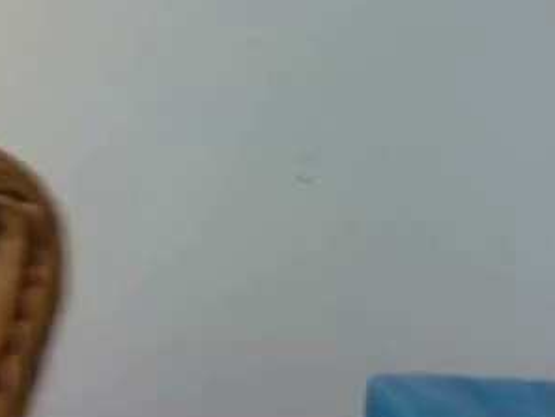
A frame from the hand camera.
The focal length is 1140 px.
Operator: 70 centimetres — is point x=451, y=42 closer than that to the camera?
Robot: yes
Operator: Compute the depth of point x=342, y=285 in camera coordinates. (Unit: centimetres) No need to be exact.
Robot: 47
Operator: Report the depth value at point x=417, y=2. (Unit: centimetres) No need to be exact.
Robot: 54
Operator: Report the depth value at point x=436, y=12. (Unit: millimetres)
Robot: 532
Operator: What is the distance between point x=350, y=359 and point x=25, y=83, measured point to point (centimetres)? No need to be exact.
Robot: 20
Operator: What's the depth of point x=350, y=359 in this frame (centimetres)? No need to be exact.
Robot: 45
